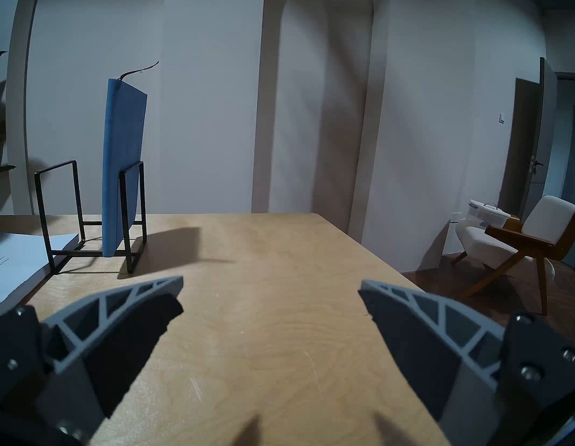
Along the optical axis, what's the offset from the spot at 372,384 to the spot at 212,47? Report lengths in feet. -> By about 3 ft.
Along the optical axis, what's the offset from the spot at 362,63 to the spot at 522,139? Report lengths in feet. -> By about 3 ft.
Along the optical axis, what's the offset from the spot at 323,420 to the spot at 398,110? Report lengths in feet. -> By about 5 ft.
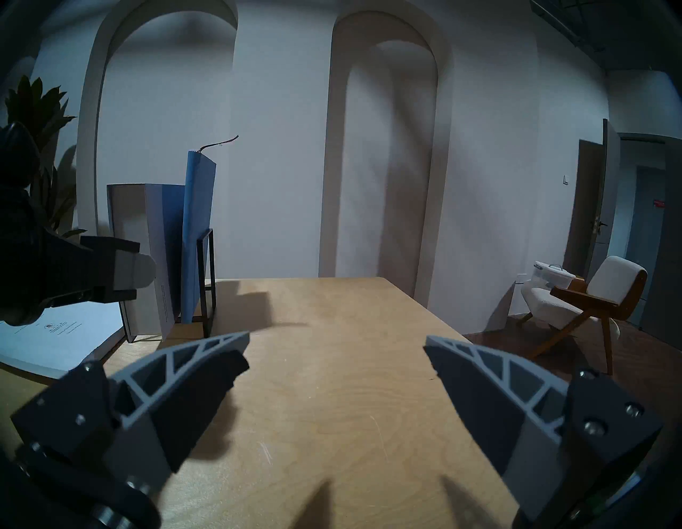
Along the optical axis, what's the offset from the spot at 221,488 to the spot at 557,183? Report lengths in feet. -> By about 7 ft.
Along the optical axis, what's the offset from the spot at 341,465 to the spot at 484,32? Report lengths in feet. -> By about 4 ft.
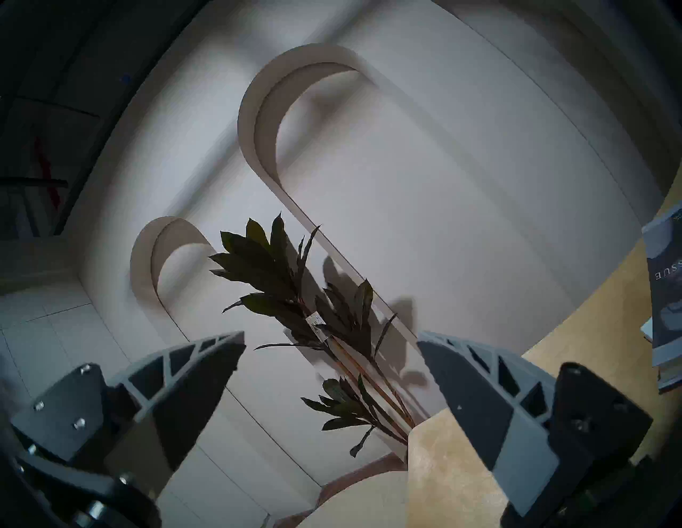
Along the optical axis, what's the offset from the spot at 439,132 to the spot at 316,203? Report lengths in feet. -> By about 1 ft.
